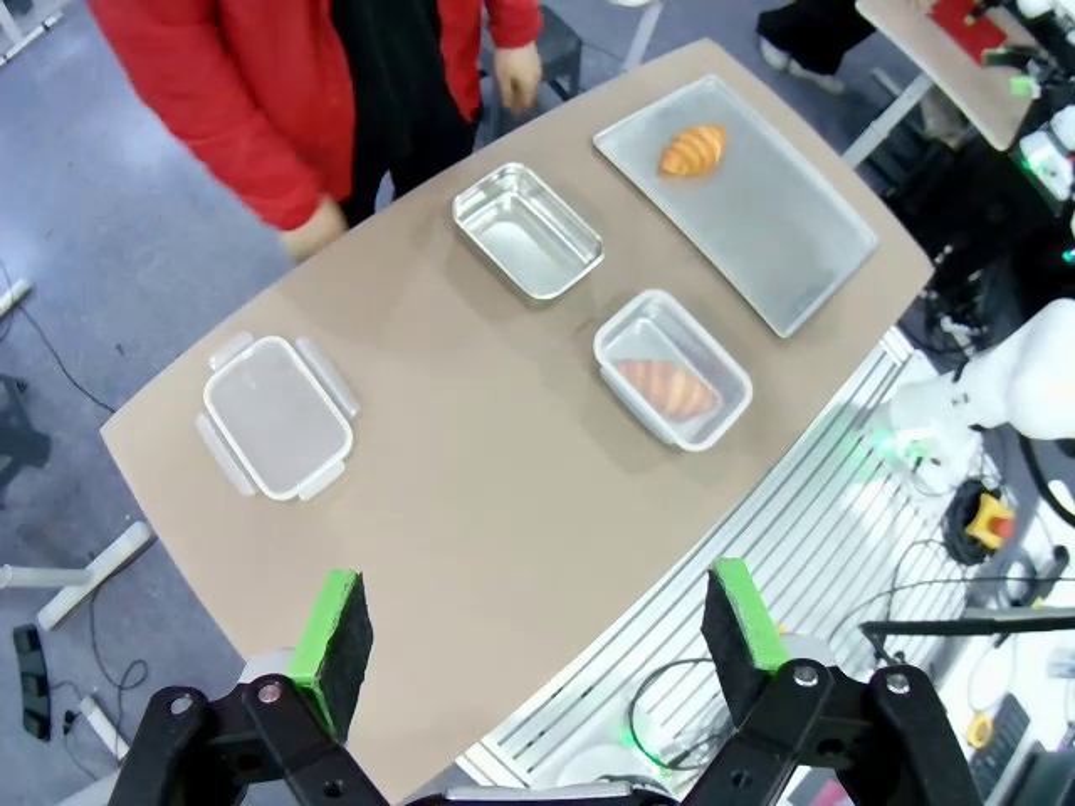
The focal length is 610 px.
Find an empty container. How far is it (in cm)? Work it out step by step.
Location: (529, 230)
Endpoints: (478, 182), (576, 280)
Span in the image = √((576 − 478)² + (280 − 182)²) = 139 px
Actual span ≈ 18.5 cm
Distance = focal length × actual span / span in the image = 610 × 18.5 / 139 = 81.2 cm
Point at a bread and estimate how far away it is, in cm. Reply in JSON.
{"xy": [691, 150], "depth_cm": 83.0}
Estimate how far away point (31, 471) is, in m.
1.387
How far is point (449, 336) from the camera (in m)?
0.745
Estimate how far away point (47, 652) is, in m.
1.273
